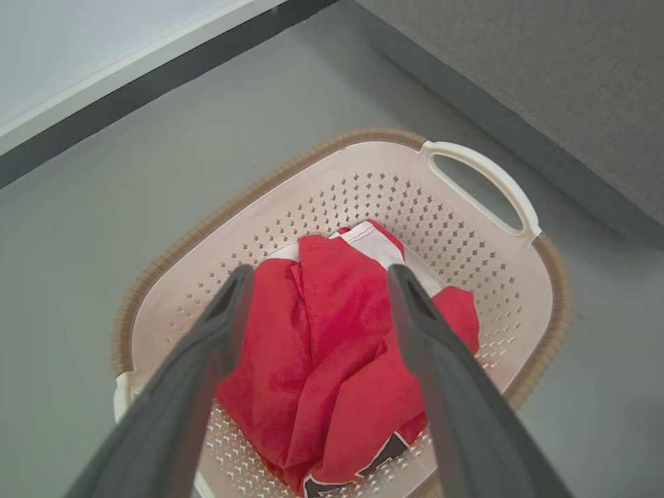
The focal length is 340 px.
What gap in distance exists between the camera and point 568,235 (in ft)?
1.397

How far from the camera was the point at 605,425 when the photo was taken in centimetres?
33.9

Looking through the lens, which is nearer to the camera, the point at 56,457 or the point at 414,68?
the point at 56,457

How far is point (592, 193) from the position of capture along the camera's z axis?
1.142 ft

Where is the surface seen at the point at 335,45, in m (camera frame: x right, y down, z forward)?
(0.005, -0.331, 0.550)

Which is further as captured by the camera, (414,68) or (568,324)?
(414,68)

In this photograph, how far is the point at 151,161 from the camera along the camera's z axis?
17.90 inches

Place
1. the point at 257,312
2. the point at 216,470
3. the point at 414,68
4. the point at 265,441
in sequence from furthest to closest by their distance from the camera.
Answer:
1. the point at 414,68
2. the point at 257,312
3. the point at 265,441
4. the point at 216,470

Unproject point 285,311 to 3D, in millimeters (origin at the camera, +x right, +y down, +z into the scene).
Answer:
(-43, 58, 306)

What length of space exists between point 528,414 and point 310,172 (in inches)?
13.07

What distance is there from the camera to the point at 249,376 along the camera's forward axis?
0.281m

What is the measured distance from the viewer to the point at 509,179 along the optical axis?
0.255m

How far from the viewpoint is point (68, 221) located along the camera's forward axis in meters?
0.415

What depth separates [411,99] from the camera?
505mm

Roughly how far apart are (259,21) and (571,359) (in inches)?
24.90

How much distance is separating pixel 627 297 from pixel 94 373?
2.038 ft

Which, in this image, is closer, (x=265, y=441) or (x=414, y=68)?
(x=265, y=441)

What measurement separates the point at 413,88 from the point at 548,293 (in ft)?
1.260

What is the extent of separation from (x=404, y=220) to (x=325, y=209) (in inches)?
3.45

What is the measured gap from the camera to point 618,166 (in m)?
0.304

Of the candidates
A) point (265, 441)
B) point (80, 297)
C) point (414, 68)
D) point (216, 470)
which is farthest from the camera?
point (414, 68)

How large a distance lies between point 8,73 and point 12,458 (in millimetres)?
432

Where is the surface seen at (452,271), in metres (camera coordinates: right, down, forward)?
(0.126, 0.023, 0.352)
